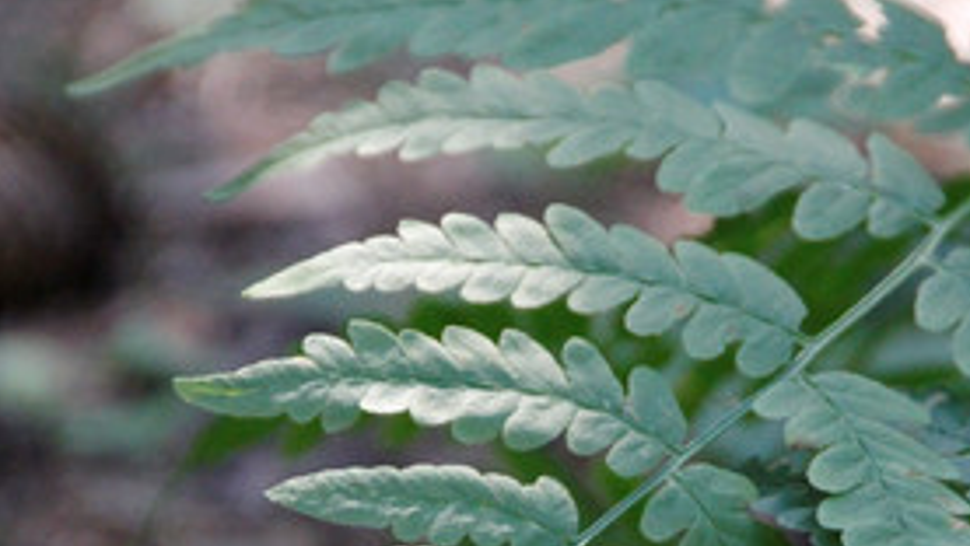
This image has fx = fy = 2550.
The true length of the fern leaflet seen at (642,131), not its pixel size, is 7.6 centimeters.
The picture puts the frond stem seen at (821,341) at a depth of 26.1 centimeters.
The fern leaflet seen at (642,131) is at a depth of 27.8 centimeters.
